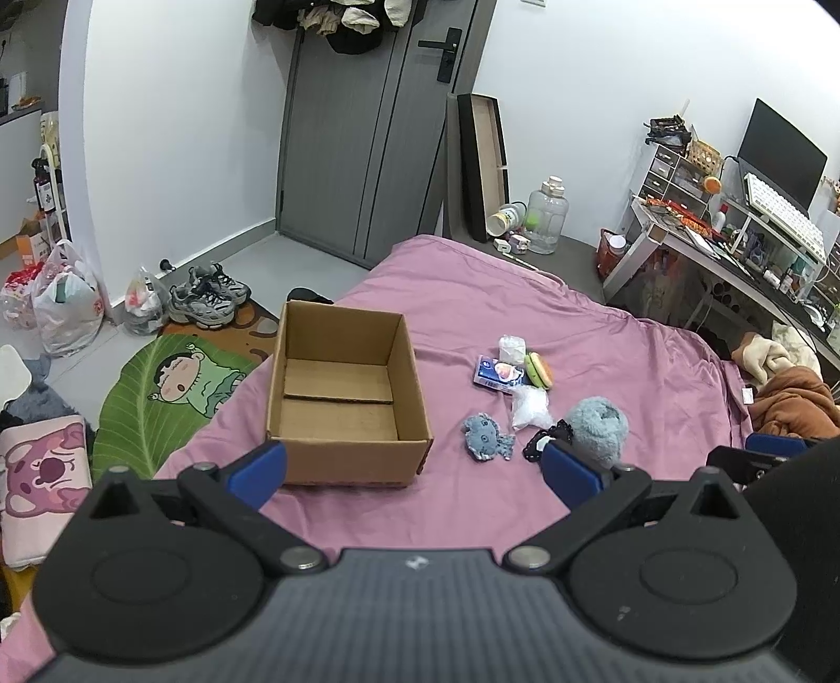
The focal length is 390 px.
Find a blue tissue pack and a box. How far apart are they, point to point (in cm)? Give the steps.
Blue tissue pack: pixel (500, 375), depth ≈ 56.7 cm
Box: pixel (345, 399), depth ≈ 49.7 cm
Difference across the image ≈ 21.5 cm
Depth difference = 56.7 - 49.7 = 7.0 cm
Distance = √(difference across the image² + depth difference²) = √(21.5² + 7.0²) = 22.6 cm
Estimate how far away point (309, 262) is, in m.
1.63
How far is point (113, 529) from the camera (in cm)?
5.4
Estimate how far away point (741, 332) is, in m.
1.00
